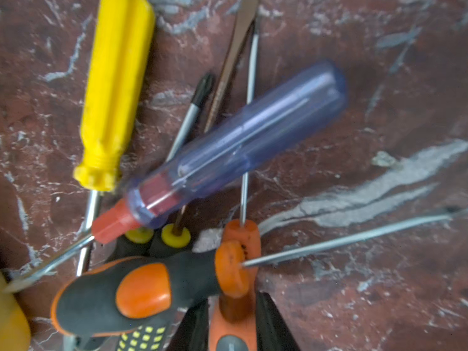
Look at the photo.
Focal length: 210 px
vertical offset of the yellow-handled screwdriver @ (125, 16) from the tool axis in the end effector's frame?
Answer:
Up by 103 millimetres.
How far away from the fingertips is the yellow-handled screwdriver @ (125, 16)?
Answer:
113 millimetres.
